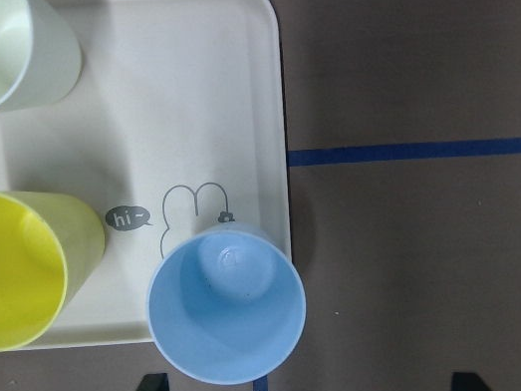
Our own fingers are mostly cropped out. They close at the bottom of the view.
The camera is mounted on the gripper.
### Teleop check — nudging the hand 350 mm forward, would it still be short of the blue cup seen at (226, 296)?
no

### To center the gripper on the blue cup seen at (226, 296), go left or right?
left

